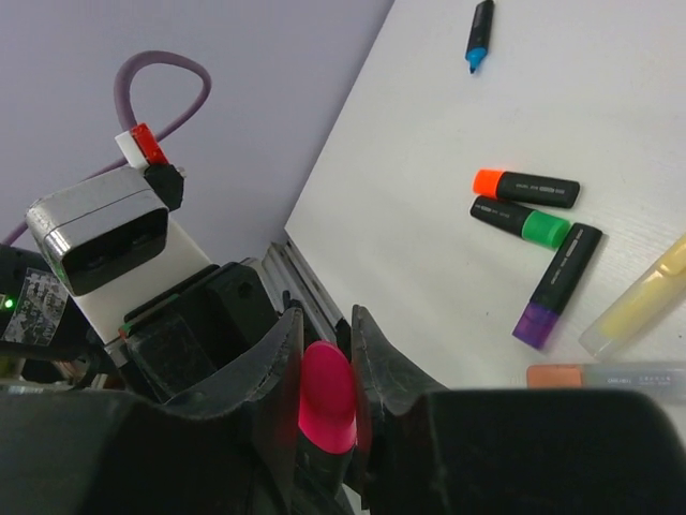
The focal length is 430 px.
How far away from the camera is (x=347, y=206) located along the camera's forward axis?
627 millimetres

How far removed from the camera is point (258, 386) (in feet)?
0.260

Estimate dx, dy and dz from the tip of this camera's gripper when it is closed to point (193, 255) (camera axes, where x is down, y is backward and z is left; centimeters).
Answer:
(-2.1, -5.8, 6.9)

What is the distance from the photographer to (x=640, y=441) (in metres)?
0.031

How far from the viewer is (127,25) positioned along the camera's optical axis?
0.612m

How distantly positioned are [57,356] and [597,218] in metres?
0.370

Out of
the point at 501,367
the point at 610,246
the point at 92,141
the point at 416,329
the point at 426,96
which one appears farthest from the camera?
the point at 92,141

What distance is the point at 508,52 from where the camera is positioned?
0.446m

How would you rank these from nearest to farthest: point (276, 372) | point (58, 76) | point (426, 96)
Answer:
point (276, 372) → point (426, 96) → point (58, 76)

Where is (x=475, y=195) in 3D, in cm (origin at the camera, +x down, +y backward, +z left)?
(-6.6, -43.1, -13.3)

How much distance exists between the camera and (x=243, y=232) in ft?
2.718

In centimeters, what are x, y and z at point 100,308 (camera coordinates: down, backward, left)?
(2.1, -18.2, 10.6)

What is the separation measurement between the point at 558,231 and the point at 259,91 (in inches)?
22.58

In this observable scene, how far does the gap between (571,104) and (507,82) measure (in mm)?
89

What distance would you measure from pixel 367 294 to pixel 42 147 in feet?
1.767

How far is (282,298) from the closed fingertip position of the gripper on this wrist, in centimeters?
57.7

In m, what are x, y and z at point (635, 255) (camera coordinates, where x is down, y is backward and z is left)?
(-0.003, -0.295, -0.204)

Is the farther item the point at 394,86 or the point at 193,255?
the point at 394,86

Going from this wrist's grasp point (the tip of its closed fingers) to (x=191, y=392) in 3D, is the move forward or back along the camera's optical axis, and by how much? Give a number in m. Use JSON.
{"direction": "back", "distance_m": 0.073}

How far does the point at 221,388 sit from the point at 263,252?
80.0cm

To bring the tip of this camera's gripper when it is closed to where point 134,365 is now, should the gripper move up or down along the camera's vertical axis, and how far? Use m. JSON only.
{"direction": "down", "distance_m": 0.024}

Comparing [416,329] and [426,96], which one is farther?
[426,96]

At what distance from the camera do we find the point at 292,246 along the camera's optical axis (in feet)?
2.473

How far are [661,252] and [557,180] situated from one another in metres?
0.096

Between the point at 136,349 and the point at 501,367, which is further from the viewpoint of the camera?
the point at 501,367

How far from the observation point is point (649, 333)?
0.902ft

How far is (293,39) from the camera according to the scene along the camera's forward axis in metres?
0.715
